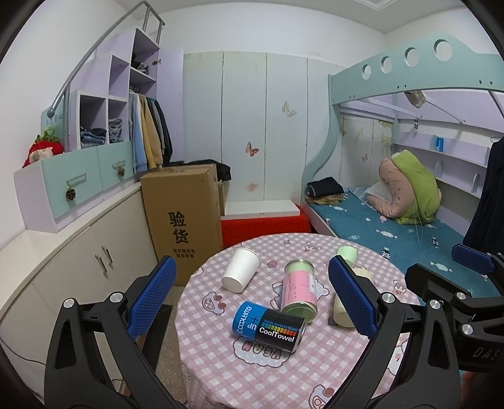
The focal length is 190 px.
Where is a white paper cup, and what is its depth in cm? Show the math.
Pixel: (244, 264)
Edge pixels: (228, 264), (252, 276)
Size in the image = √((252 - 228)² + (276 - 264)²) = 27 px
Real size ≈ 5.9 cm
Distance from the camera = focal length × real size / size in the image = 190 × 5.9 / 27 = 41.5 cm
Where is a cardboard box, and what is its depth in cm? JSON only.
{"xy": [181, 196], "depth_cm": 105.0}
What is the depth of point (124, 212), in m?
0.859
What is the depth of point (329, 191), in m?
1.603
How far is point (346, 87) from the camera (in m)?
1.250
